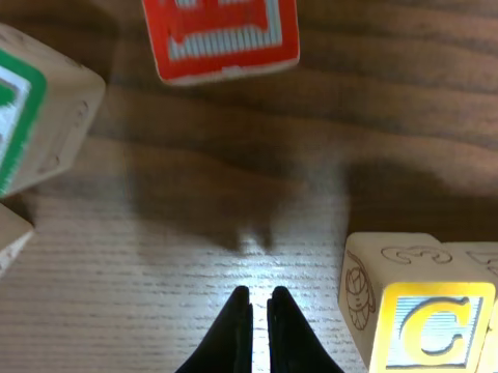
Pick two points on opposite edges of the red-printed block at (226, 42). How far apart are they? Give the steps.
Real size ≈ 2.8 cm
Edge pixels: (151, 42), (298, 42)
Apparent size = 298 - 151 = 147 px
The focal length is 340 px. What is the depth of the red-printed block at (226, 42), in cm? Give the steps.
Depth = focal length · real size / apparent size = 340 · 2.8 / 147 = 6.5 cm
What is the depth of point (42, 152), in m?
0.077
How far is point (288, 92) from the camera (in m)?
0.098
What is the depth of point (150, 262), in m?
0.110
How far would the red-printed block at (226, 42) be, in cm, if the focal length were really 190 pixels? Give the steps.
Depth = focal length · real size / apparent size = 190 · 2.8 / 147 = 3.6 cm
